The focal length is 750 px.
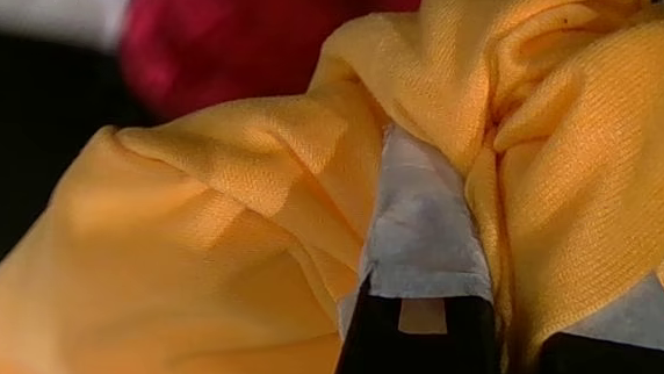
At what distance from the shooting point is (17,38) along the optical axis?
0.261 m

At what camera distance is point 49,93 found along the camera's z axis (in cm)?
27.3

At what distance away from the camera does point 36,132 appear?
0.276 m

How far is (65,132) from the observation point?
0.919 ft

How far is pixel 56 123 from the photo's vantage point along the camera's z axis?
0.278 m

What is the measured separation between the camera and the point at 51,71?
0.890 ft

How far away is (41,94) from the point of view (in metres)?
0.272

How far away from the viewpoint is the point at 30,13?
0.247 m

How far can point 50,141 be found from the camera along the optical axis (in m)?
0.279
